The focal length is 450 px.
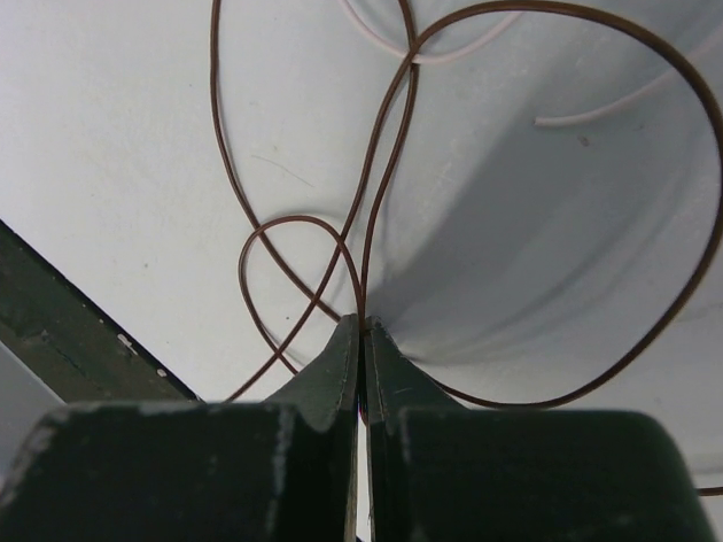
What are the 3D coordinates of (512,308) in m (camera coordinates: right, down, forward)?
(0.042, 0.010, 0.125)

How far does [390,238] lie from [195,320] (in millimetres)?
113

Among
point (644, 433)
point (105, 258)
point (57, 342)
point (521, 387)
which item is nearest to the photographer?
point (644, 433)

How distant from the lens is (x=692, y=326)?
104 millimetres

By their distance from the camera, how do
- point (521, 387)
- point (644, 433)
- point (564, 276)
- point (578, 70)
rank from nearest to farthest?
point (644, 433)
point (578, 70)
point (564, 276)
point (521, 387)

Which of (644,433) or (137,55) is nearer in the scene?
(644,433)

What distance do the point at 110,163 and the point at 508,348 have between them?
0.169 meters

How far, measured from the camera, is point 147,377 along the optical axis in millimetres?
248

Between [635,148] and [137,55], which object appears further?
[137,55]

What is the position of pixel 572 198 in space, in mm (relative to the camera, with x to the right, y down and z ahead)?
(50, -17, 105)

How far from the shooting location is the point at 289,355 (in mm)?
182

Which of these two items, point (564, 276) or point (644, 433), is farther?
point (564, 276)

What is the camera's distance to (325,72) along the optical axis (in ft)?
0.398

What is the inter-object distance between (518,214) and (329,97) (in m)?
0.060

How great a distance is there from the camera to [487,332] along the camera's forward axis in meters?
0.132

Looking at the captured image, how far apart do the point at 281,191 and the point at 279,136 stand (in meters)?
0.018

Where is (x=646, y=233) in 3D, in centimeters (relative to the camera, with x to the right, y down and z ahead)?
(6.5, -0.8, 10.1)

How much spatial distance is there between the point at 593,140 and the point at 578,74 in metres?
0.015

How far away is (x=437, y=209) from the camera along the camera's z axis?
12.3 cm

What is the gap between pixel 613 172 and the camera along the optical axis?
0.099 metres

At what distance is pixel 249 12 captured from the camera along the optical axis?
0.407ft

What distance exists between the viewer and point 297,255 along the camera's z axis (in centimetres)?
15.5
